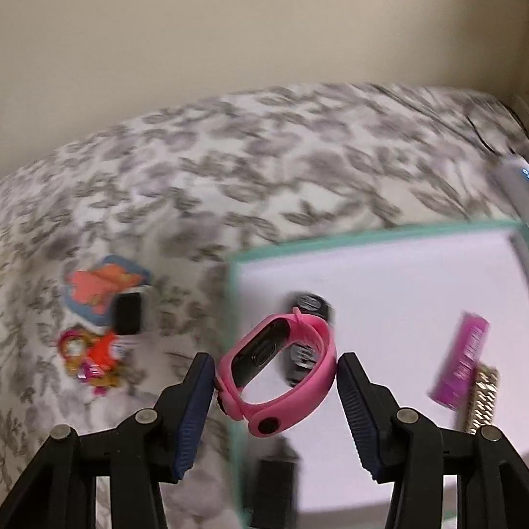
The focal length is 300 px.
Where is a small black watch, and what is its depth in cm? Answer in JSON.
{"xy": [128, 314], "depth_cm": 22.6}
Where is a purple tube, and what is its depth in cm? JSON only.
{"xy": [462, 363], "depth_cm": 19.1}
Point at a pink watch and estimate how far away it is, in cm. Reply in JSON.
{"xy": [319, 346], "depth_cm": 12.1}
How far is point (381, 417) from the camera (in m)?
0.08
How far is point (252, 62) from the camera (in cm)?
38.3
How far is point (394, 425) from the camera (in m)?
0.07
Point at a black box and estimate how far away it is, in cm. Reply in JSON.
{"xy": [274, 489], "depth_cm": 15.6}
